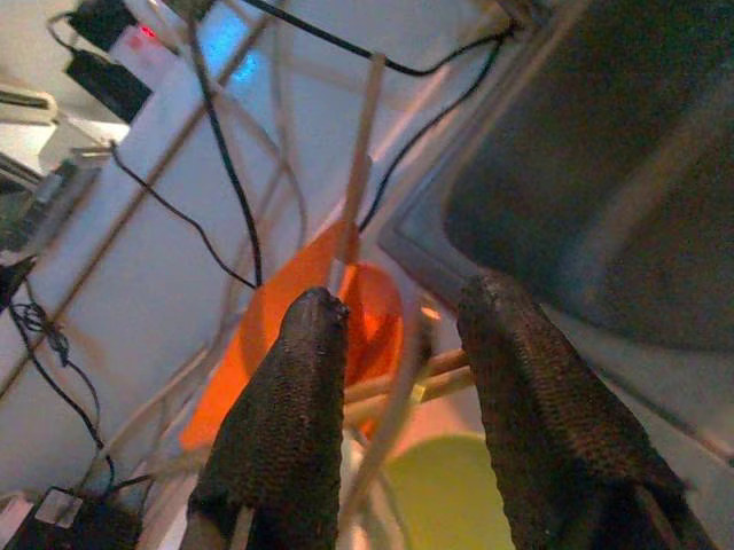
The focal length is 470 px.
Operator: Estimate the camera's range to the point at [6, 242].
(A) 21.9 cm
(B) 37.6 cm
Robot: B
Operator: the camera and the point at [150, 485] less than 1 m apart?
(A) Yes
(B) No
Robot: A
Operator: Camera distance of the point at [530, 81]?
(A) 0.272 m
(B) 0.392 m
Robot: B
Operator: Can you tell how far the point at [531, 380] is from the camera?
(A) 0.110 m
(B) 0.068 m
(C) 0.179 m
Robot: B
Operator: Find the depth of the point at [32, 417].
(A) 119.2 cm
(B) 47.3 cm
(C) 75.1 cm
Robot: B
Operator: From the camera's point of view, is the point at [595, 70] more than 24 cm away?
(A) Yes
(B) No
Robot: A
